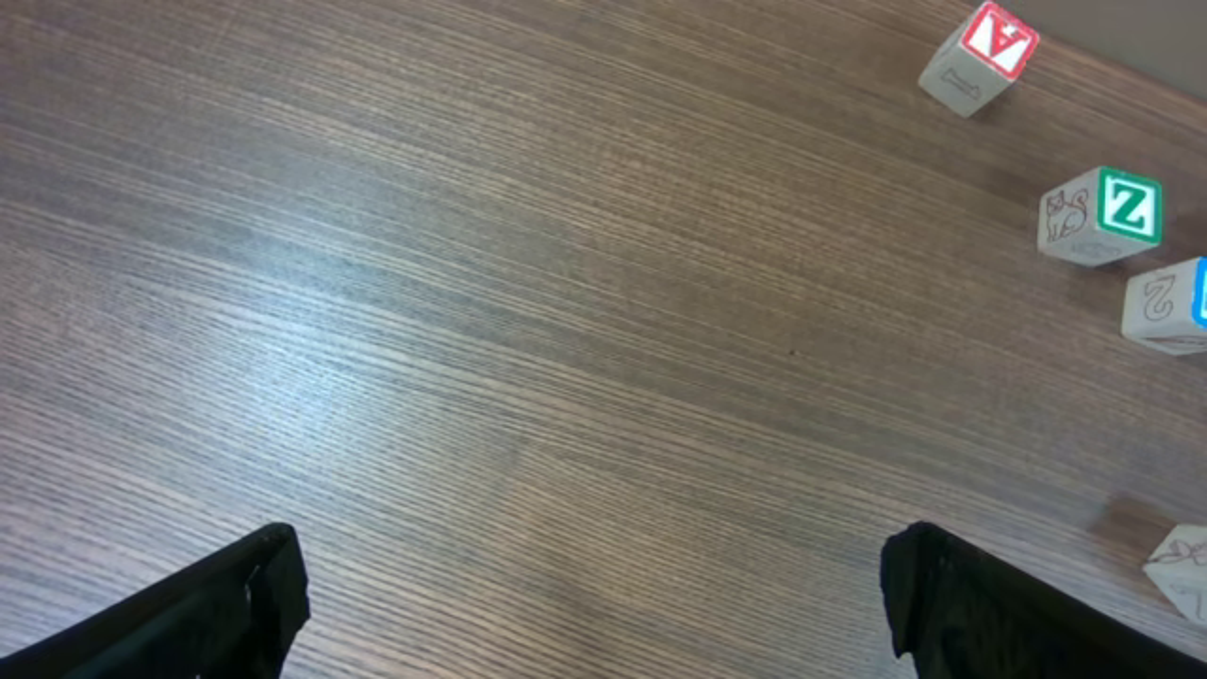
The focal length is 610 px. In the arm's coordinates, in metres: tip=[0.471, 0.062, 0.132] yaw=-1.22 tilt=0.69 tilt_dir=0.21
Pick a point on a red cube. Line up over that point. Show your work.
Red cube: at (981, 55)
Where the gripper would land: (559, 511)
Error right in the picture ~ 0.178 m
Error up in the picture ~ 0.193 m
Picture right, in the arm's axes = (cos(yaw), sin(yaw)) = (cos(-1.22), sin(-1.22)) = (0.344, -0.939)
Picture up, in the arm's axes = (-sin(yaw), cos(yaw)) = (0.939, 0.344)
Move = error right * picture right + error up * picture up = 0.178 * (0.344, -0.939) + 0.193 * (0.939, 0.344) = (0.242, -0.101) m
Target = tip + move = (0.471, 0.062) + (0.242, -0.101) = (0.713, -0.039) m
Length of the move = sqrt(0.242**2 + (-0.101)**2) = 0.262 m
Lined up before moving (within 0.02 m)? 0.262 >= 0.02, so no
